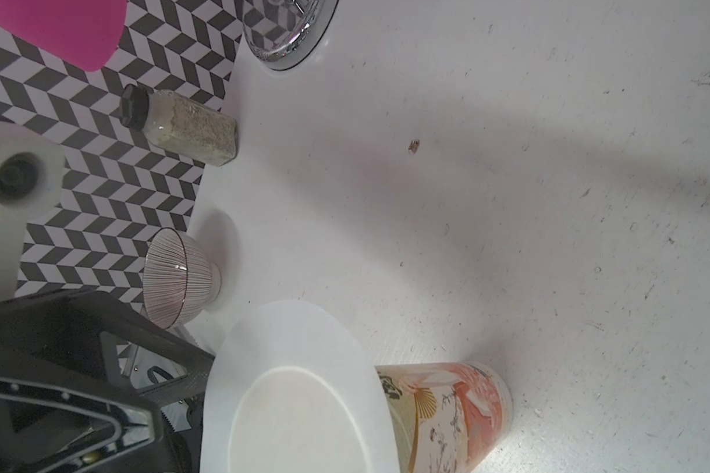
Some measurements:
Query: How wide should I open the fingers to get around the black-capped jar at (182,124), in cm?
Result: approx. 5.9 centimetres
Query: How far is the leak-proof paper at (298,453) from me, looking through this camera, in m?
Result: approx. 0.141 metres
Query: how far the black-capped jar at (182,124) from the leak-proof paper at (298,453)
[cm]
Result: approx. 38.9 centimetres
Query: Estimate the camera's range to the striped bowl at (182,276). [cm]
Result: approx. 47.9 centimetres
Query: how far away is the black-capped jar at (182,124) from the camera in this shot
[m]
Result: approx. 0.415 metres
